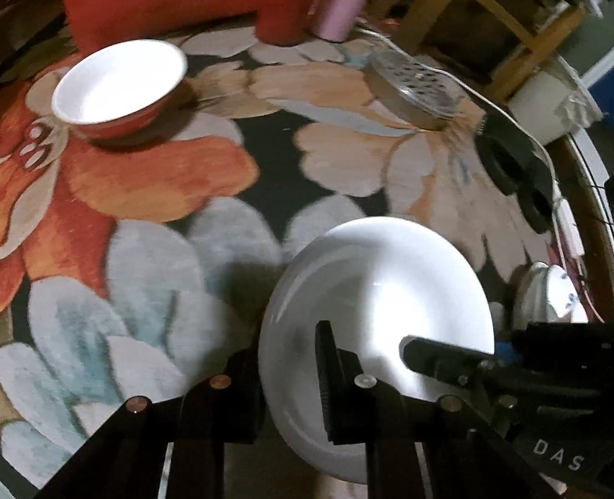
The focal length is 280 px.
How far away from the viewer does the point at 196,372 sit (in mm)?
148

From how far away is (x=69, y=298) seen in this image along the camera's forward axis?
0.131m

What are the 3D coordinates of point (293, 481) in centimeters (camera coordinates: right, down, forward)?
(-0.8, 15.3, 13.9)

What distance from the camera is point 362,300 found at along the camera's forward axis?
143mm

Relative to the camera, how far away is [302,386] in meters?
0.122

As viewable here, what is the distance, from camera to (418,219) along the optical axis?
0.821 ft

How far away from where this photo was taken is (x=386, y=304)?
14.4 centimetres

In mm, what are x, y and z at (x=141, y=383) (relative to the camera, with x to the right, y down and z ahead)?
(-99, 80, 133)

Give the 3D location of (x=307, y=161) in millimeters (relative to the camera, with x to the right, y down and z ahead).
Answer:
(1, -74, 229)

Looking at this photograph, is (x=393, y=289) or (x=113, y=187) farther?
(x=113, y=187)

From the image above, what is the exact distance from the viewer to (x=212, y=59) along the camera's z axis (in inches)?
9.53

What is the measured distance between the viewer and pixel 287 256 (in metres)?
0.194

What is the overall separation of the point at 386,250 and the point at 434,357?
2.22 inches

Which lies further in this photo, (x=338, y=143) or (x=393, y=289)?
(x=338, y=143)

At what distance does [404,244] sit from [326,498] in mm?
180

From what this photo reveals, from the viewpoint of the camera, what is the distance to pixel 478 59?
534 mm

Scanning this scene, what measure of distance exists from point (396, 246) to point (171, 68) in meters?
0.205

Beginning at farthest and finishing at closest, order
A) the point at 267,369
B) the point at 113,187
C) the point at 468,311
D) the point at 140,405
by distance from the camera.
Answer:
the point at 113,187 > the point at 468,311 > the point at 267,369 > the point at 140,405

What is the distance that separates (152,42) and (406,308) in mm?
279

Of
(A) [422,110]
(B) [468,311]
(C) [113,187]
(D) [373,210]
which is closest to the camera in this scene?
(B) [468,311]

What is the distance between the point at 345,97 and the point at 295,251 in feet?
0.653

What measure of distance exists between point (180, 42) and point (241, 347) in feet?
1.100

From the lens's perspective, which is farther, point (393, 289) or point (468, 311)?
point (393, 289)
